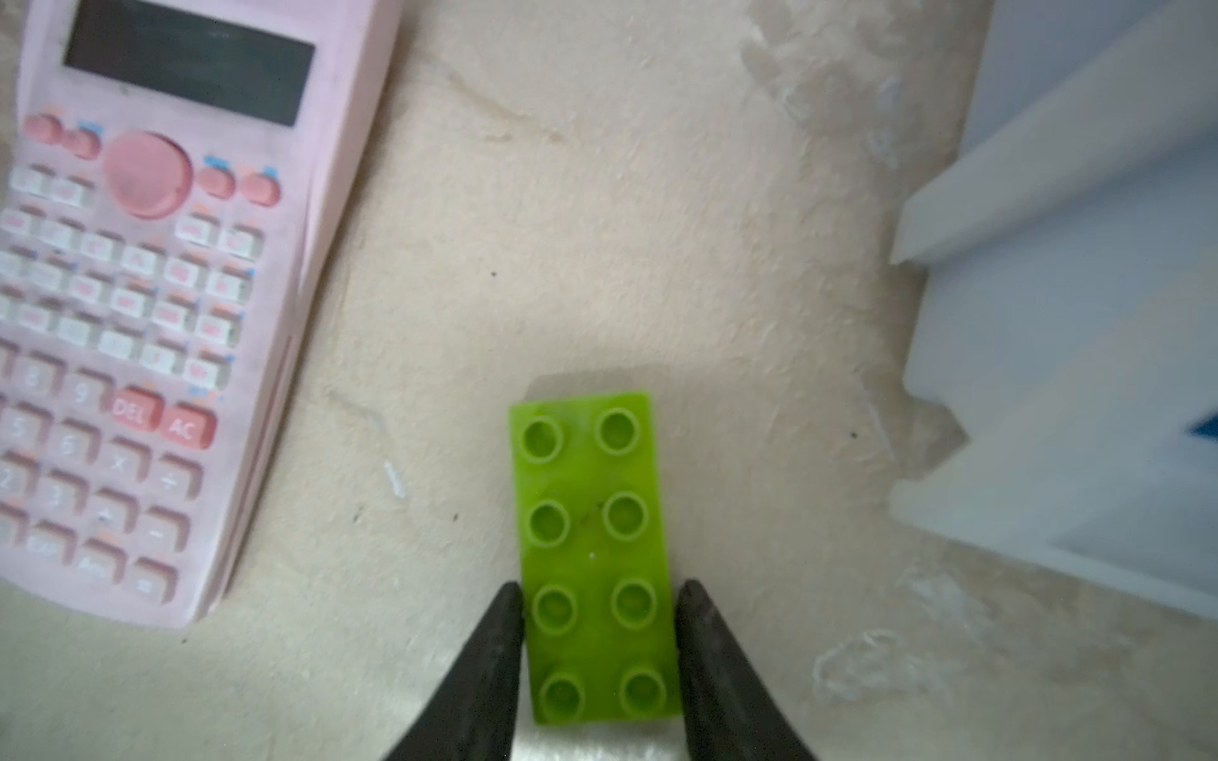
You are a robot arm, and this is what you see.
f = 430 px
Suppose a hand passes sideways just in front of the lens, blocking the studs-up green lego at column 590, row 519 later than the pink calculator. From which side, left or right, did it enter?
left

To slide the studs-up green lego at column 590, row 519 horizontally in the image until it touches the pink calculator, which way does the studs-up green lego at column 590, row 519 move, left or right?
left

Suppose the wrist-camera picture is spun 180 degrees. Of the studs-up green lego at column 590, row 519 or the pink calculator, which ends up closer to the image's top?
the studs-up green lego

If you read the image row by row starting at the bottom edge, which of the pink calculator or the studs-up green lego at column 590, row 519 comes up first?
the studs-up green lego

